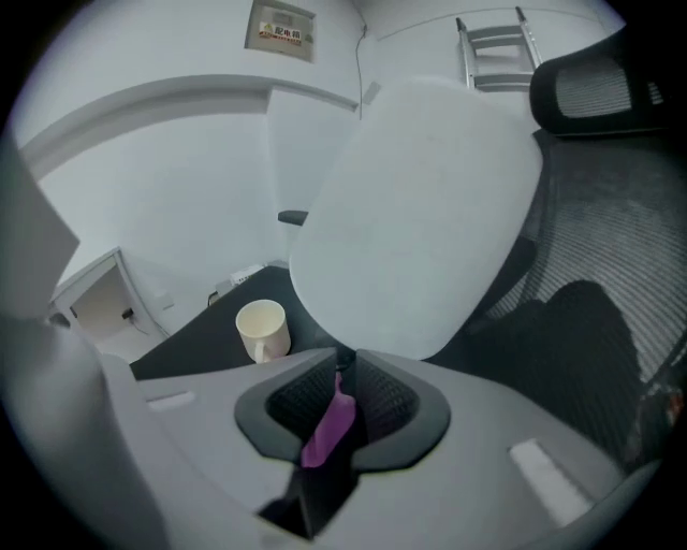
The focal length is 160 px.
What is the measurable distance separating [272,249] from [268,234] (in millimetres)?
101

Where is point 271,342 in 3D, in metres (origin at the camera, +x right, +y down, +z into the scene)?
(-0.125, 0.119, 0.241)

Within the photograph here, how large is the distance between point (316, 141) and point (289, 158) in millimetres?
236

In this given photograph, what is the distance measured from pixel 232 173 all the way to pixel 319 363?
1026mm

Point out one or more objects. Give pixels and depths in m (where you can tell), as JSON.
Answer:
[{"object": "purple cloth", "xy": [326, 425]}, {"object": "lamp shade", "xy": [419, 204]}, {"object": "cup", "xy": [261, 328], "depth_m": 0.293}]

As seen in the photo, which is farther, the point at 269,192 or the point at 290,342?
the point at 269,192

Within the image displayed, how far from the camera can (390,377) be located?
0.243 feet

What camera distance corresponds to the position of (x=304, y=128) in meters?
0.81

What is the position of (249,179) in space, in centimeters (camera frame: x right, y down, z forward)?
(-54.8, -51.1, 76.2)

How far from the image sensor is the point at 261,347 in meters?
0.23

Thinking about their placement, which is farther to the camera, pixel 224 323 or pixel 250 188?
pixel 250 188

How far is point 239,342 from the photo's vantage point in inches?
11.26

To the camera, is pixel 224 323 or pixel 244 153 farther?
pixel 244 153

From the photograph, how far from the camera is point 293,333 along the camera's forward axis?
321mm

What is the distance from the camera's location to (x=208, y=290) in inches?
30.76

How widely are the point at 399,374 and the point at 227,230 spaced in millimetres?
1023

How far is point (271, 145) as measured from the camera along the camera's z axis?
0.74 m

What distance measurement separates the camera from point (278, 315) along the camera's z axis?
0.28 m
